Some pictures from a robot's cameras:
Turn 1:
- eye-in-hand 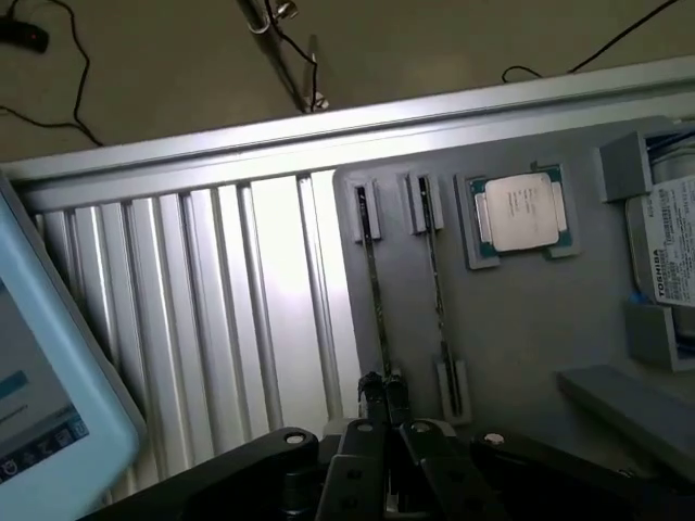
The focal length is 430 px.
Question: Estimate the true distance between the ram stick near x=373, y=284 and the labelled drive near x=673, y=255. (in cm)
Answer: 15.5 centimetres.

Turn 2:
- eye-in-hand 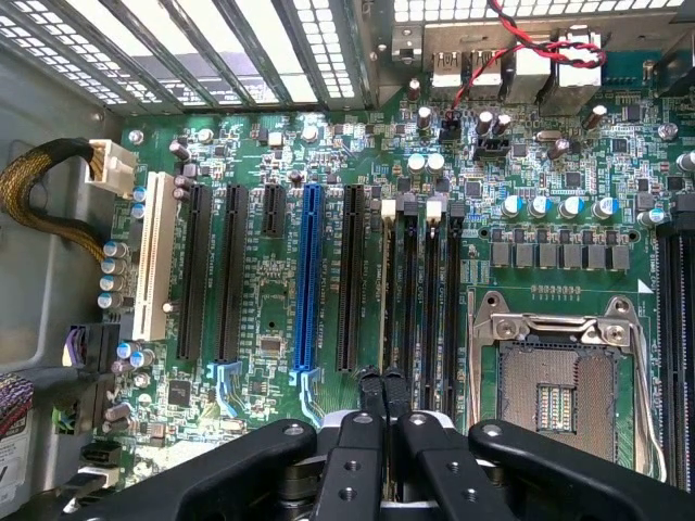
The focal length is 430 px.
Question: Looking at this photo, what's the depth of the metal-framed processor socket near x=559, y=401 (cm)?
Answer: 19.0 centimetres.

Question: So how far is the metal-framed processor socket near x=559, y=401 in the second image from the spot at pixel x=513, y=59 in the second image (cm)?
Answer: 15.3 centimetres.

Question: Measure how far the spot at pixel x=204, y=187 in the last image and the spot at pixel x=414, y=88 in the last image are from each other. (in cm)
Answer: 11.5 centimetres.

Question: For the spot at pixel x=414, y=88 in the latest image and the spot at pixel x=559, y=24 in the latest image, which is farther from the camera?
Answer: The spot at pixel x=414, y=88 in the latest image.

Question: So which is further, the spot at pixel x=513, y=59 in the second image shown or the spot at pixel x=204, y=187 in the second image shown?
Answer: The spot at pixel x=204, y=187 in the second image shown.

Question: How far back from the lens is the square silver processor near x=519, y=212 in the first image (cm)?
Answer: 24.3 centimetres.

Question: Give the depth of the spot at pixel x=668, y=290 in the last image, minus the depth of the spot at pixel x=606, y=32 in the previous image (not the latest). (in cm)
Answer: -88.1 centimetres.

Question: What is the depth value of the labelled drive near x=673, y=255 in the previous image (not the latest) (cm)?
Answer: 20.9 centimetres.

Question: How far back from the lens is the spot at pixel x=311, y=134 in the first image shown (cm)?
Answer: 26.8 centimetres.

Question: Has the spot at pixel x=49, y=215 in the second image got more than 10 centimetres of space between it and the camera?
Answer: Yes.

